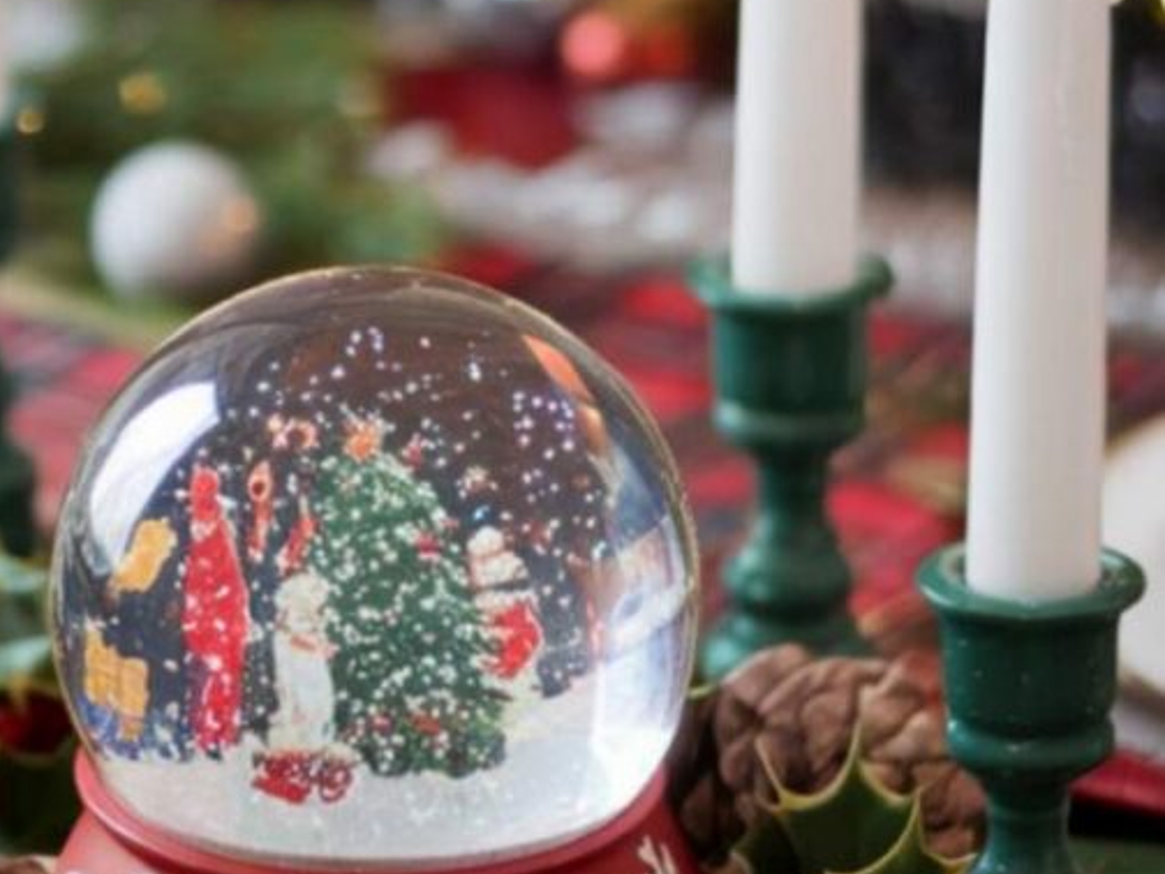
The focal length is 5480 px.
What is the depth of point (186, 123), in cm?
139.4
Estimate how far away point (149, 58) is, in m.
1.400
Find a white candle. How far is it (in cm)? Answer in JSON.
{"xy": [1043, 95], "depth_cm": 85.5}
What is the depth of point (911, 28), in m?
1.427
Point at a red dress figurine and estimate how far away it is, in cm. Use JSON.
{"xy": [213, 616], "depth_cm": 85.2}
